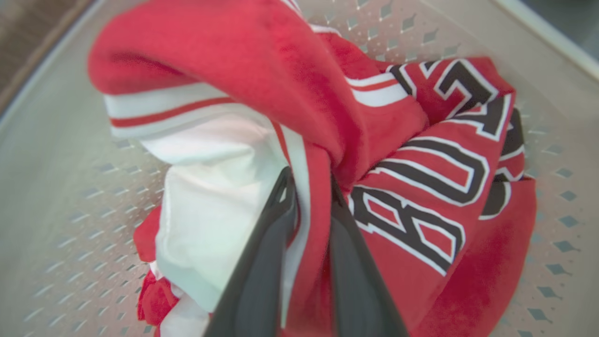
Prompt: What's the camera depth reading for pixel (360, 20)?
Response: The z-distance from the camera to pixel (360, 20) is 11.9 centimetres.

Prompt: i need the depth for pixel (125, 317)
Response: From the viewpoint of this photo, pixel (125, 317) is 14.5 centimetres away.

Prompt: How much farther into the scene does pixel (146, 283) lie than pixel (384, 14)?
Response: Taking pixel (384, 14) as the reference, pixel (146, 283) is farther away by 4.7 centimetres.

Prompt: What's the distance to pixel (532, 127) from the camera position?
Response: The camera sees pixel (532, 127) at a depth of 11.7 centimetres.

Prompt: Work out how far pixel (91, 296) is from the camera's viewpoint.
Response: The range from the camera to pixel (91, 296) is 11.8 centimetres.

